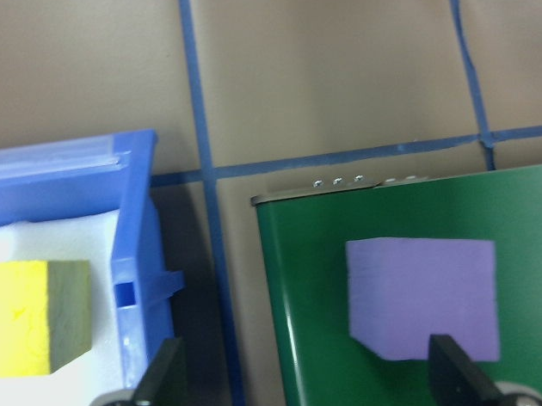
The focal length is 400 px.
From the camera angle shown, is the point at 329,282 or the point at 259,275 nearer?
the point at 329,282

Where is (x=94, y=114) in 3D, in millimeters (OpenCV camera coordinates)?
(-146, -73, 330)

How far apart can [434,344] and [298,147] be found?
0.739 feet

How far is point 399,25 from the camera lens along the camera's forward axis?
35.7cm

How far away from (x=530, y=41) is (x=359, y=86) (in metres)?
0.169

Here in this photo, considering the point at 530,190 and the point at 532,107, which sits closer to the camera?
the point at 530,190

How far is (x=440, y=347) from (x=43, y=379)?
26.0 centimetres

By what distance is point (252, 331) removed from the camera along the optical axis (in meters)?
0.311

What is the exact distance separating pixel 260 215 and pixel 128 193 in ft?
0.272

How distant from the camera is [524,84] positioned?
0.356m

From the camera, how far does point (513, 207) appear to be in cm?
26.7

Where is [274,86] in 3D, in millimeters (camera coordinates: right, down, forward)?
(3, -100, 343)

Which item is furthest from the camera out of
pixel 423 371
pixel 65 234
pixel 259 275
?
pixel 259 275

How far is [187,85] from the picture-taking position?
13.32 inches

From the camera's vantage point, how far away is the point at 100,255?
283mm

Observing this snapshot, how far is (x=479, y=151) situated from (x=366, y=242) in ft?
0.567

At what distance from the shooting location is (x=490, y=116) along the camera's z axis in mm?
350

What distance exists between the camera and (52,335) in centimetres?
21.9

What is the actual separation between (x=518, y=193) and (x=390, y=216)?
9.0cm

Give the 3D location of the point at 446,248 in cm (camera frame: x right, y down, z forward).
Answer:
(10.5, 2.7, 23.7)

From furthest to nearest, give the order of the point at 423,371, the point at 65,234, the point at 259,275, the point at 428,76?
the point at 428,76 > the point at 259,275 > the point at 65,234 > the point at 423,371

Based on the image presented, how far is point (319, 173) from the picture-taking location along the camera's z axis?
33.5 cm
